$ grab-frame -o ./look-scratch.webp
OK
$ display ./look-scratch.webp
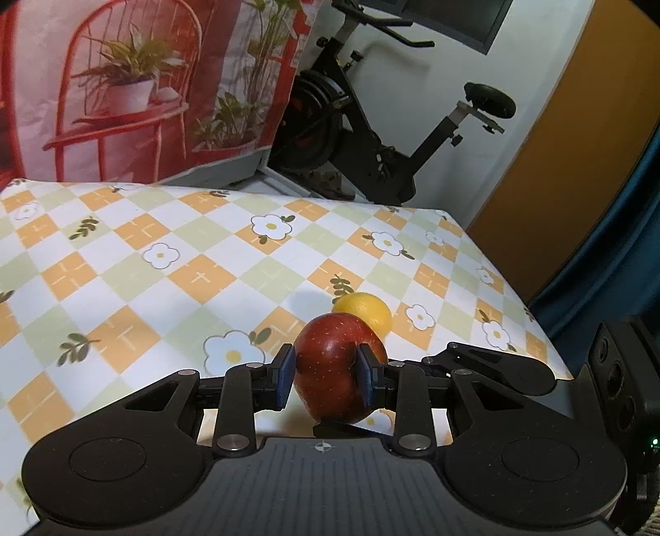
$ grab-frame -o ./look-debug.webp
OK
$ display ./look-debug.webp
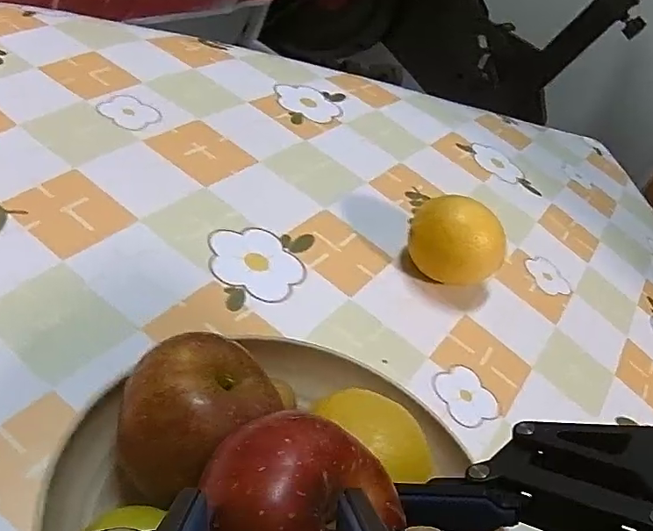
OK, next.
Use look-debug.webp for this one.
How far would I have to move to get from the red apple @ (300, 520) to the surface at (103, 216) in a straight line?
Straight line: 24 cm.
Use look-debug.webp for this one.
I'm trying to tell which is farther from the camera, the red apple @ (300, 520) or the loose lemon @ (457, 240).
That would be the loose lemon.
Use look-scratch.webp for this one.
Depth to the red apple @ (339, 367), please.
The depth is 15 cm.
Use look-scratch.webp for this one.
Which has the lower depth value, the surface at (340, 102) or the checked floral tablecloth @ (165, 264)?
the checked floral tablecloth @ (165, 264)
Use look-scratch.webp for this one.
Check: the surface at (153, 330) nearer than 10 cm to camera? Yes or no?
no
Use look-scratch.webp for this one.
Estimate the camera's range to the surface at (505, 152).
It's about 110 cm away.
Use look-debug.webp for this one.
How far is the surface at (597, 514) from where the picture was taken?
About 17 cm.
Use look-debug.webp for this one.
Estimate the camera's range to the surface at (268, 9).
Roughly 140 cm from the viewpoint.
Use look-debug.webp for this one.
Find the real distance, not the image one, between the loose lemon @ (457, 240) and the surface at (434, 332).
Looks like 5 cm.
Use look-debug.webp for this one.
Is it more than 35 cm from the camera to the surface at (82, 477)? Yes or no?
no
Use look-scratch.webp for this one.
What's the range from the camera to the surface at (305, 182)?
Somewhere near 141 cm.
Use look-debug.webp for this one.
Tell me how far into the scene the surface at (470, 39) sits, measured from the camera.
Looks like 123 cm.
